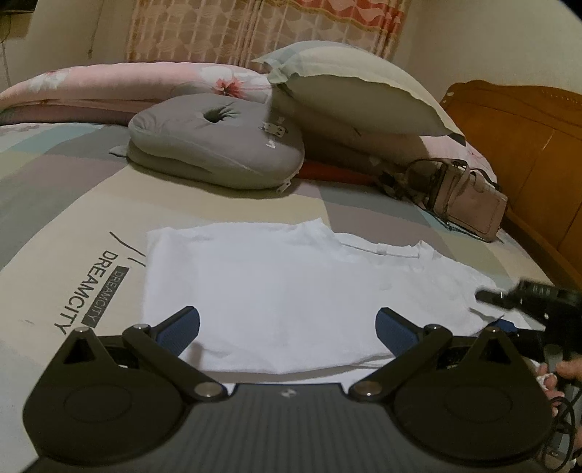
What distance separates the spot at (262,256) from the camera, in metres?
0.277 m
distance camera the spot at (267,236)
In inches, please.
12.2 in
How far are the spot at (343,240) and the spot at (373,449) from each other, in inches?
12.1 in
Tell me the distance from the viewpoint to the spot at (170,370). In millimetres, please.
68 mm
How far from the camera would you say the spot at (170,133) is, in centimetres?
35.7 cm
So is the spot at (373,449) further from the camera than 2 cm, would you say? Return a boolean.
True
